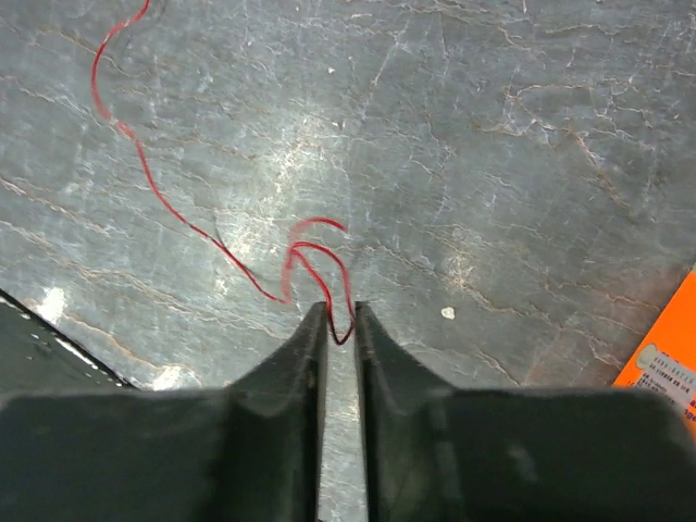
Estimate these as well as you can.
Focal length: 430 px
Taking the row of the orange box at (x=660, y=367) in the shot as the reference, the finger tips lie above it.
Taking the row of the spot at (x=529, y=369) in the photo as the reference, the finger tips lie above it.
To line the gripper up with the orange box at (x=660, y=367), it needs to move 13.8 centimetres right.
